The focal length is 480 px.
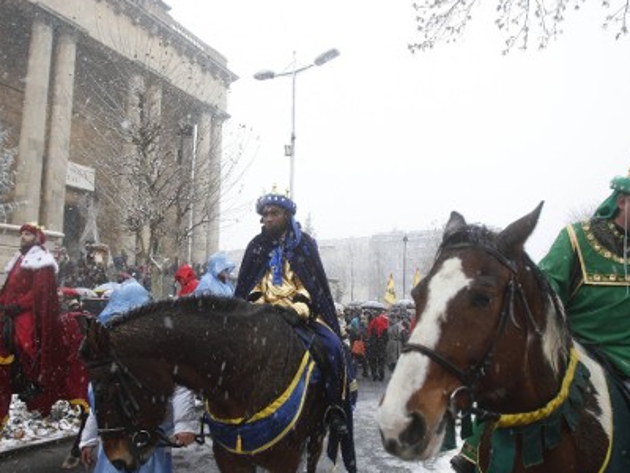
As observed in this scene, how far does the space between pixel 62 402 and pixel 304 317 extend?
23.7 feet

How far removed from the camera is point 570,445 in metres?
1.87

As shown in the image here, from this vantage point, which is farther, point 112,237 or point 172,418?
point 112,237

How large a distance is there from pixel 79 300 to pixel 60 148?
17.5 meters

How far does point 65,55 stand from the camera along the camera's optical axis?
25434mm

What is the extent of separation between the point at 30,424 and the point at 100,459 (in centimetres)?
537

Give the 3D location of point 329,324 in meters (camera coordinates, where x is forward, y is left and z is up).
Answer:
(4.59, -0.14, -0.85)

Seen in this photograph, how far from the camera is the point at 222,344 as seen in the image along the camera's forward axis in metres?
3.13

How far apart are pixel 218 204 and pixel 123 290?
45.9 feet

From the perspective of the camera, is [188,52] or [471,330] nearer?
[471,330]

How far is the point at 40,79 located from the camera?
78.3 feet

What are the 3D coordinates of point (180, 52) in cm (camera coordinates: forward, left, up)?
(2999, 826, 1109)

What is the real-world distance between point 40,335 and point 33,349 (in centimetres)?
19

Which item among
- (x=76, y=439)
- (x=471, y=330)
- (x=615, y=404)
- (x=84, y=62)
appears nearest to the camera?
(x=471, y=330)

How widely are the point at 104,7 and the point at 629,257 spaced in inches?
1220

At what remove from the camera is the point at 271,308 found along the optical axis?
3656 mm

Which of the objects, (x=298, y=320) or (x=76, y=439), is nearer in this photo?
(x=298, y=320)

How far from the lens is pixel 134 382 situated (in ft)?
9.35

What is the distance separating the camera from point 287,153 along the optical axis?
54.7 ft

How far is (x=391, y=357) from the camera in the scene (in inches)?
702

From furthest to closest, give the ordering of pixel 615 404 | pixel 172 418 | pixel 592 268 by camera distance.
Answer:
pixel 172 418, pixel 592 268, pixel 615 404

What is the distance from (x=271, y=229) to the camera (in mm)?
4554

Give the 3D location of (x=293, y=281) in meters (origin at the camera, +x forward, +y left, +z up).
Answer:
(4.48, 0.20, -0.43)
